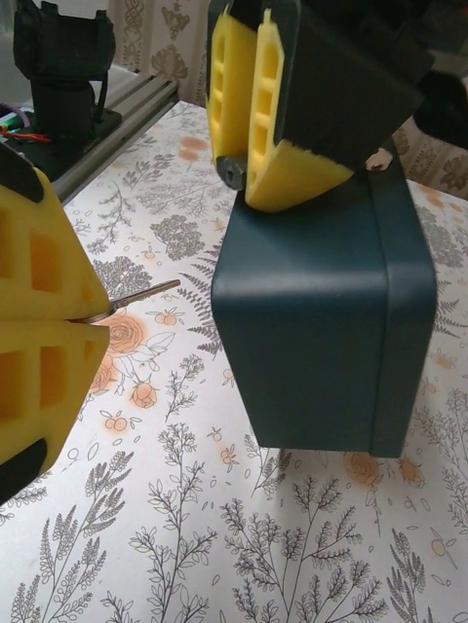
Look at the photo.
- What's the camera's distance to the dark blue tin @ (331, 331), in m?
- 0.136 m
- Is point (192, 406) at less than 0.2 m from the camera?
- nope
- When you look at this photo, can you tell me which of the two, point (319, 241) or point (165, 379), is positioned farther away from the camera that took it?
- point (165, 379)
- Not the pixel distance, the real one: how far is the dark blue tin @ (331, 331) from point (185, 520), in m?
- 0.153 m
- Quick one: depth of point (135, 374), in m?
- 0.273 m
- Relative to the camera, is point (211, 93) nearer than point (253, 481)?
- yep
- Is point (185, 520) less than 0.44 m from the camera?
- yep
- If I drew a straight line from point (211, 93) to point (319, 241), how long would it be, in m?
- 0.088 m
